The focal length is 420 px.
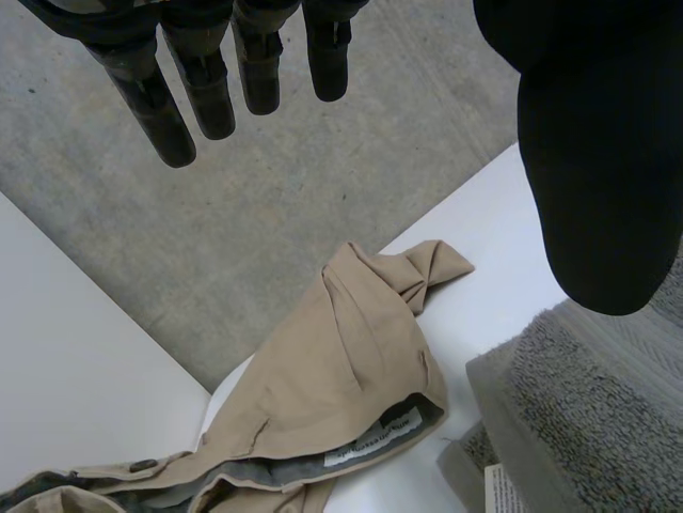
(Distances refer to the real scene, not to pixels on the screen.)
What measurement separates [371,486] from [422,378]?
74 millimetres

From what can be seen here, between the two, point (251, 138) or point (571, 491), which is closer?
point (571, 491)

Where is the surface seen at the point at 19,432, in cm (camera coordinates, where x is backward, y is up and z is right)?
(-34.1, -14.1, -26.5)

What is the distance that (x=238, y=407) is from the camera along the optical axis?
14.87 inches

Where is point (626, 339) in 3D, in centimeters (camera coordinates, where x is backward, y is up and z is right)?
(-22.8, -4.3, 15.6)

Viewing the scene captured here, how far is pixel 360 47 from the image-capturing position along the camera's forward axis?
1.909ft

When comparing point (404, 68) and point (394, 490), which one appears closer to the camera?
point (394, 490)

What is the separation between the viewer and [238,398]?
15.45 inches

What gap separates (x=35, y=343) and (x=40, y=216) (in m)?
0.235

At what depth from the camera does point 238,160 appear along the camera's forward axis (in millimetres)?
595

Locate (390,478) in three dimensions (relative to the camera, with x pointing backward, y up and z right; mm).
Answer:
(-257, -135, 29)

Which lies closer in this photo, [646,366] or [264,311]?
[646,366]

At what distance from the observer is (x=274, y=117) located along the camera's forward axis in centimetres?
58.7

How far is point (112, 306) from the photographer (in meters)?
0.592

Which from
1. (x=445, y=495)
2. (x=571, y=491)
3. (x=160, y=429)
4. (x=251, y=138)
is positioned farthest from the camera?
(x=251, y=138)

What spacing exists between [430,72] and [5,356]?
1.993ft

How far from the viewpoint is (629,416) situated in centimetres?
19.8

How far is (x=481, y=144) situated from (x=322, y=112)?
24.6cm

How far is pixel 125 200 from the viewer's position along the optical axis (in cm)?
58.7

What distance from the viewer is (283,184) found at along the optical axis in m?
0.610

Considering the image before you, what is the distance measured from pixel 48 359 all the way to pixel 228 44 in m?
0.438

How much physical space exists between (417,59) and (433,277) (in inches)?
14.54

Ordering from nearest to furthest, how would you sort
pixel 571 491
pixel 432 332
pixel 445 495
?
pixel 571 491, pixel 445 495, pixel 432 332
